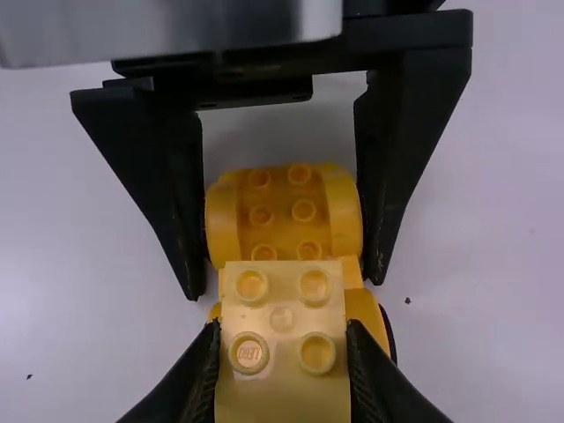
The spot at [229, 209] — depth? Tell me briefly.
The distance from the camera to the spot at [229, 209] is 119 millimeters.
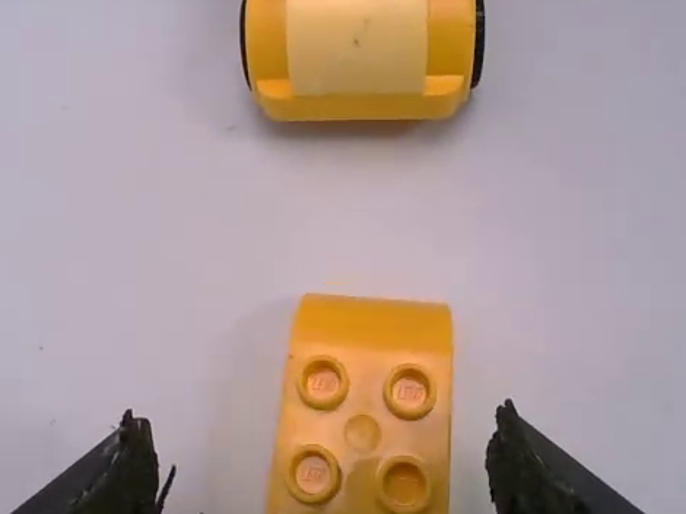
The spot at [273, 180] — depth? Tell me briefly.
The distance from the camera to the spot at [273, 180] is 153 millimeters.
